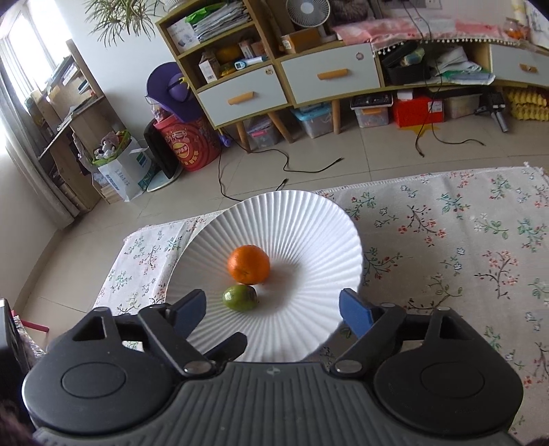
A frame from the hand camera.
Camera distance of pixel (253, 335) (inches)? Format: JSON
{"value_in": 8.6}
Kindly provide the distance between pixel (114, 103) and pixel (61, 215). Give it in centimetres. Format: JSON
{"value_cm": 108.3}
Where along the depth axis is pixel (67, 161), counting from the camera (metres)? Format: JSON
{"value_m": 1.543}
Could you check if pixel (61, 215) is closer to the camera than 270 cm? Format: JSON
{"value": true}
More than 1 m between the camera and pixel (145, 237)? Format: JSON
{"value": false}
